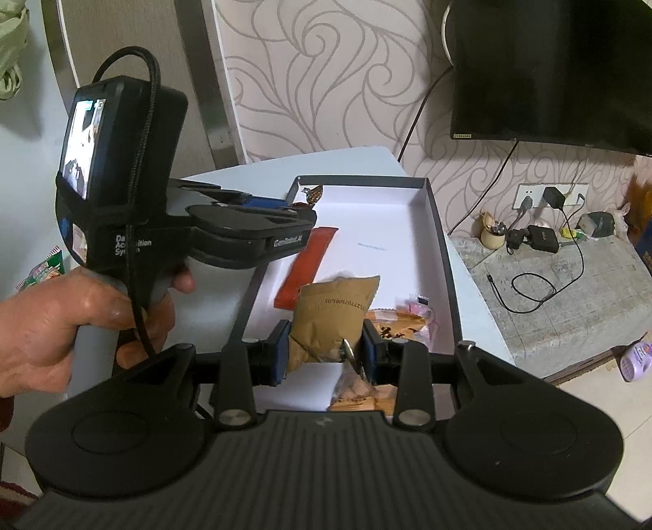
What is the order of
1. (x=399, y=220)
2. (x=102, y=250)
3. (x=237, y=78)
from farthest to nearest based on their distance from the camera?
(x=237, y=78) → (x=399, y=220) → (x=102, y=250)

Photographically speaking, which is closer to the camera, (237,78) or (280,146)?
(237,78)

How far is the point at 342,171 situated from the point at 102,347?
1.389 ft

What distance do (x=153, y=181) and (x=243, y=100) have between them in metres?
0.556

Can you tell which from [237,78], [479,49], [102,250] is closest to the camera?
[102,250]

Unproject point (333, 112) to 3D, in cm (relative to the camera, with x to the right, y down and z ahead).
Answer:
(1.8, -30.3, 59.5)

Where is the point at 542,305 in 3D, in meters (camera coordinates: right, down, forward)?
(0.570, 0.131, 0.640)

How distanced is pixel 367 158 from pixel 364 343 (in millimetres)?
437

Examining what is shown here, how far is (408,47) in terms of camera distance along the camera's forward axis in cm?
49.6

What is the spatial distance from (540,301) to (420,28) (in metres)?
0.714

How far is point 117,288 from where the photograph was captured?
0.390 feet

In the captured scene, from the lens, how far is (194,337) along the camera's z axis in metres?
0.267

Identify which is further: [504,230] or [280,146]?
[504,230]

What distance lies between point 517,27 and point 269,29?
1.614 ft

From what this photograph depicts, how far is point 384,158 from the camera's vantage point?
1.626ft

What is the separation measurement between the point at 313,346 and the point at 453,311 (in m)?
0.145

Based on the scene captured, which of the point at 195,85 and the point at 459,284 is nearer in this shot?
the point at 459,284

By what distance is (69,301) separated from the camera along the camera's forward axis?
10.2cm

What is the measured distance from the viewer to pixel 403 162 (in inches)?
26.89

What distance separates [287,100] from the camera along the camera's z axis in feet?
1.867

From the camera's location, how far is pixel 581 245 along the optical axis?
0.761 meters

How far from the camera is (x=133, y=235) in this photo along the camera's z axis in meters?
0.098

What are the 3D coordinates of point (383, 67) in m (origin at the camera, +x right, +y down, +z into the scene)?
(0.119, -0.384, 0.528)
